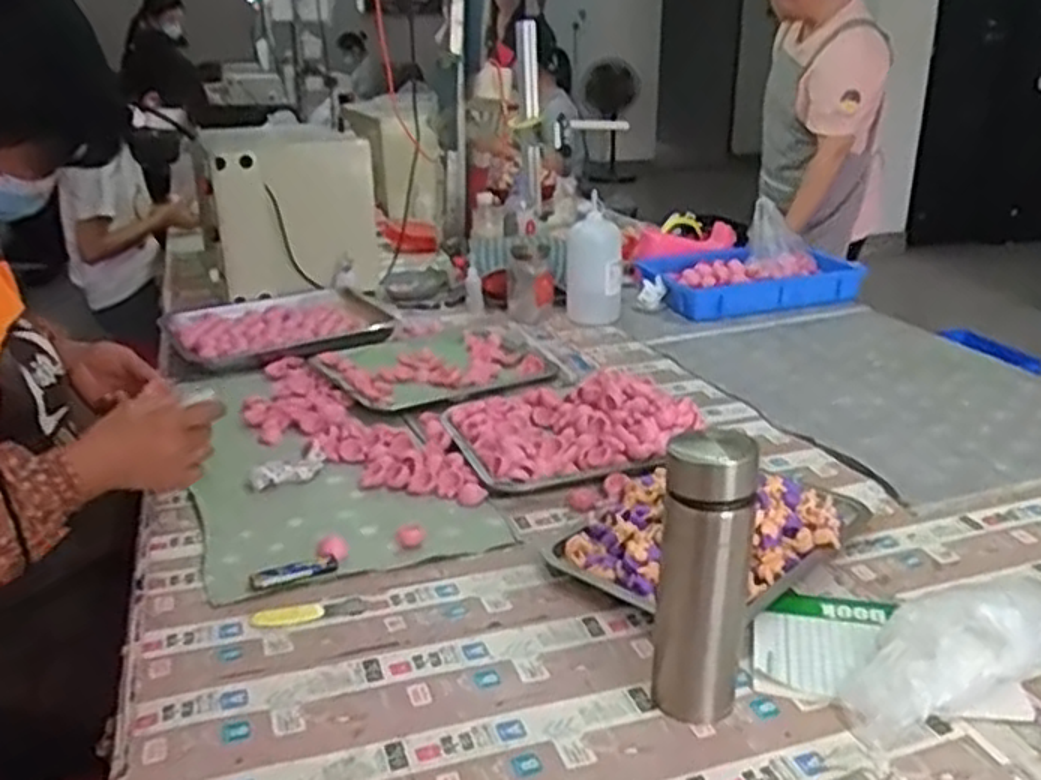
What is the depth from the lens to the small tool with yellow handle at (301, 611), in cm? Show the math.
Opposite edges: (249, 622), (367, 605)
Physical size parallel to the image plane ≈ 10.5 cm
Apparent size = sqrt((367 - 249)^2 + (622 - 605)^2) = 119 px
Focal length ≈ 900 px
Depth = focal length * physical size / apparent size = 900 * 10.5 / 119 = 79.4 cm
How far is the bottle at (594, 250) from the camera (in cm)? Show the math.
Opposite edges: (594, 190), (594, 325)
Physical size parallel to the image plane ≈ 23.2 cm
Apparent size = 325 - 190 = 135 px
Depth = focal length * physical size / apparent size = 900 * 23.2 / 135 = 154.7 cm
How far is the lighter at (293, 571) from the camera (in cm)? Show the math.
Opposite edges: (249, 582), (338, 562)
Physical size parallel to the image plane ≈ 8.7 cm
Apparent size = sqrt((338 - 249)^2 + (582 - 562)^2) = 91 px
Depth = focal length * physical size / apparent size = 900 * 8.7 / 91 = 86.0 cm
